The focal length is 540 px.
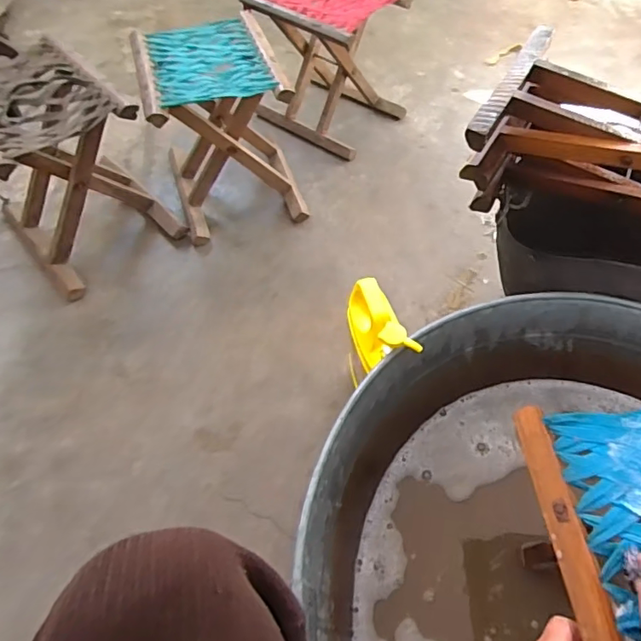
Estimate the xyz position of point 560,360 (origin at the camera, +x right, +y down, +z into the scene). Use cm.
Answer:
(35.4, 5.8, 76.1)

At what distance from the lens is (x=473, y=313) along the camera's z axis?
2.335ft

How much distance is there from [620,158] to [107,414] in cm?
82.8

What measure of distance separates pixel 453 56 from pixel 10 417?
54.42 inches

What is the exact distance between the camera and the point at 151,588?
12.58 inches

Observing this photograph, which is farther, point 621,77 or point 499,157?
point 621,77

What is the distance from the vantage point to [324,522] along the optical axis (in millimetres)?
605

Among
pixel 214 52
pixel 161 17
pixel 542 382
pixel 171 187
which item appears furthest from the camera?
pixel 161 17

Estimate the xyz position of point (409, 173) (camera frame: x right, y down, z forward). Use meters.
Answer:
(0.212, -0.349, 1.214)

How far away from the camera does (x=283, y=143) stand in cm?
124.9

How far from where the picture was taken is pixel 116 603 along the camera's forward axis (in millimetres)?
315

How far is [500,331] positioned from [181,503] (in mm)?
497

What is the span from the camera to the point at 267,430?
2.806 feet

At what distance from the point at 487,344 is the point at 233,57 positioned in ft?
2.225

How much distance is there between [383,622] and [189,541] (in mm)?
393

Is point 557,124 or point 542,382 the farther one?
point 542,382

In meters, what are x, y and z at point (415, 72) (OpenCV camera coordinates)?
(0.275, -0.719, 1.450)

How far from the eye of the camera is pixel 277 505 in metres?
0.812

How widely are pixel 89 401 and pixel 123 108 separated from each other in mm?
454

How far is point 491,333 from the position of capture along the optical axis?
0.731m

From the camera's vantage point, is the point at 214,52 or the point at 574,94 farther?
the point at 214,52

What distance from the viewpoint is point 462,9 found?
166.1 centimetres

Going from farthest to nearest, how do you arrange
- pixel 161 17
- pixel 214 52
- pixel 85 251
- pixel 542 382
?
pixel 161 17 > pixel 85 251 > pixel 214 52 > pixel 542 382
